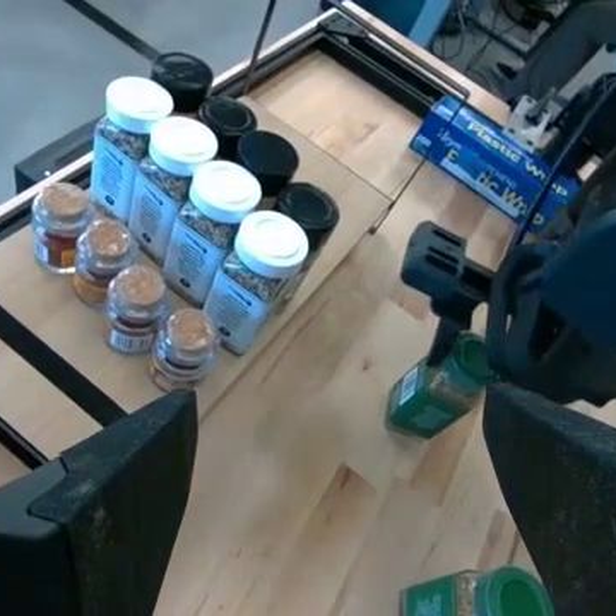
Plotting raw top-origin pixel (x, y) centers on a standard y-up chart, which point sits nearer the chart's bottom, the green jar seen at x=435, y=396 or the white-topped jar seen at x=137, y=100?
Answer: the white-topped jar
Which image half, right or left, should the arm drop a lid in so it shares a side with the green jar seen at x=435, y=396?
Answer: right
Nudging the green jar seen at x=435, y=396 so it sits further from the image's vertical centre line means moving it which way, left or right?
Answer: right
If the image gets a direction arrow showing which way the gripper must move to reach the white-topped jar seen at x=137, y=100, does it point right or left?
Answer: left
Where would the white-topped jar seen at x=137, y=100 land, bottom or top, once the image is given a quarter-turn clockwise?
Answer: top
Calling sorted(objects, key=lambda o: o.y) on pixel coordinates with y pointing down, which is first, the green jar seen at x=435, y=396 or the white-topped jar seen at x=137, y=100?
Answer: the white-topped jar
